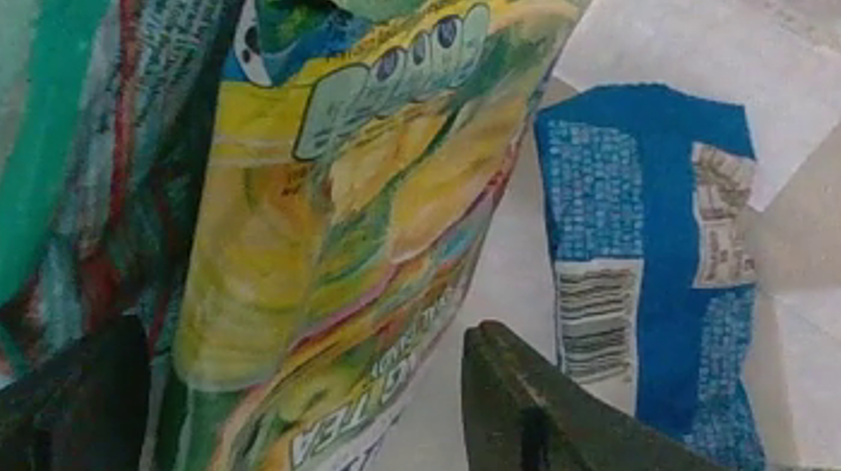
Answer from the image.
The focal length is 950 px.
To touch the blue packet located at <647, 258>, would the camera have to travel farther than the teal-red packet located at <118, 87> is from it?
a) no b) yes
b
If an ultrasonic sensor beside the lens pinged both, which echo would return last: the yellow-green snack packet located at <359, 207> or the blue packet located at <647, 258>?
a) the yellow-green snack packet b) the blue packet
b
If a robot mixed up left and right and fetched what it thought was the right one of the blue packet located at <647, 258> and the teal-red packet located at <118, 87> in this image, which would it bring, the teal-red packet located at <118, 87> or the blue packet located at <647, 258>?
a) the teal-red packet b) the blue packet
a
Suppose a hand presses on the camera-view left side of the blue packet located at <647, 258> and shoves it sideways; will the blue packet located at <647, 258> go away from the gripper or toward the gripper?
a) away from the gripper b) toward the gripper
a
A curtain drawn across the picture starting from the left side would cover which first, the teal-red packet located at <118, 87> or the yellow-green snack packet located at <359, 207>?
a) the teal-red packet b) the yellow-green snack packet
a
